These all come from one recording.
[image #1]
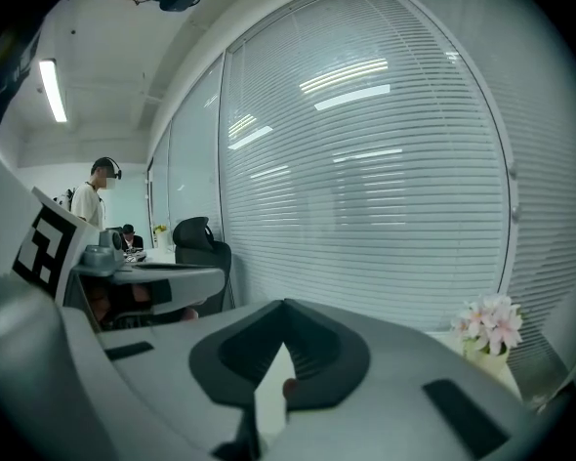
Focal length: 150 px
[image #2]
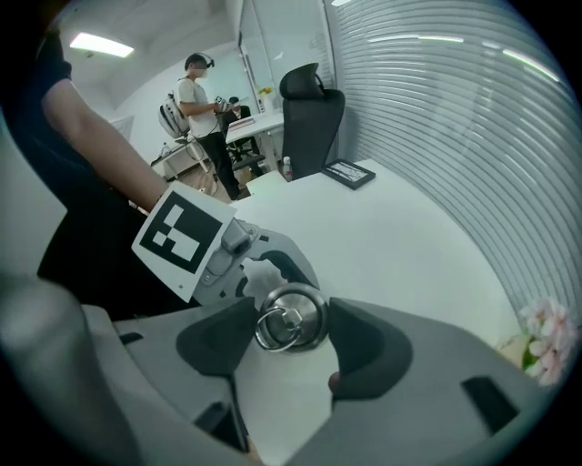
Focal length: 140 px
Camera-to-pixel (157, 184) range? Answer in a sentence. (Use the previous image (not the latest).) Pixel (157, 184) has a depth from the camera of 1515 mm.
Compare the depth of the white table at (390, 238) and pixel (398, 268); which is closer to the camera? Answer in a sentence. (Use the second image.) Out of the white table at (390, 238) and pixel (398, 268), closest to the camera is pixel (398, 268).
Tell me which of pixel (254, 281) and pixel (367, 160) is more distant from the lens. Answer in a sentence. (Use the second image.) Looking at pixel (254, 281) and pixel (367, 160), the one further back is pixel (367, 160).
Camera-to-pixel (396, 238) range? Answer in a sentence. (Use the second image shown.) The distance from the camera to pixel (396, 238) is 254 mm.
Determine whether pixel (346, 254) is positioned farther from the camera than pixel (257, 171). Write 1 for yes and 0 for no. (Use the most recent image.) 0
